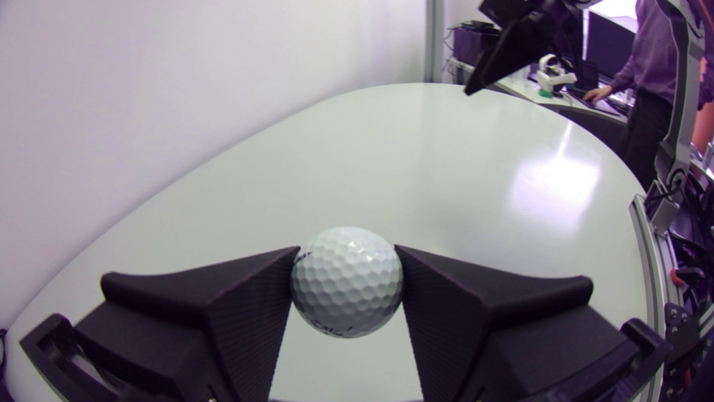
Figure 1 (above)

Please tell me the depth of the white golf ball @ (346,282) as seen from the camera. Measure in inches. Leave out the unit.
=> 4.1
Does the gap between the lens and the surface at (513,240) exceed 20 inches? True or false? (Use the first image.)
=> false
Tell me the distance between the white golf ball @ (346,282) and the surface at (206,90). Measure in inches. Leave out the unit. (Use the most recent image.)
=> 21.4
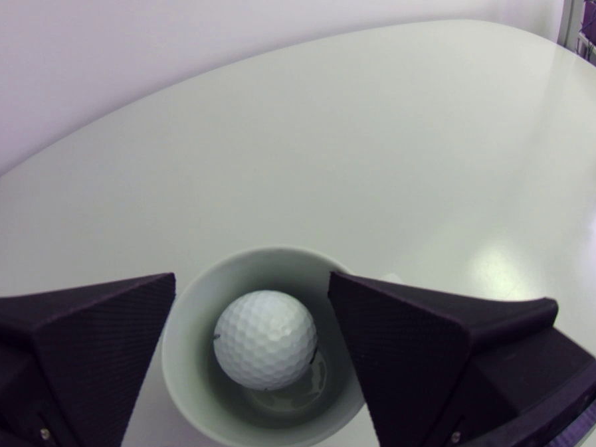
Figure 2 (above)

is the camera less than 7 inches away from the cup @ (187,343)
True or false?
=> true
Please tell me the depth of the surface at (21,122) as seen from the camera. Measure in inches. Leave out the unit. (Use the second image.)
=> 13.1
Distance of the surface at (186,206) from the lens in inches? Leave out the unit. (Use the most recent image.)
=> 10.8
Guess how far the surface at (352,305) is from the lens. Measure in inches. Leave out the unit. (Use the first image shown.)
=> 4.1
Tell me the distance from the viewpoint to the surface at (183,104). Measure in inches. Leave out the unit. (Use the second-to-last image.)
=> 16.9
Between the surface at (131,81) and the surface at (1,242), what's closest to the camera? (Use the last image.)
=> surface at (1,242)
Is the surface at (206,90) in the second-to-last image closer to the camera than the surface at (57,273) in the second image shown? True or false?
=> false
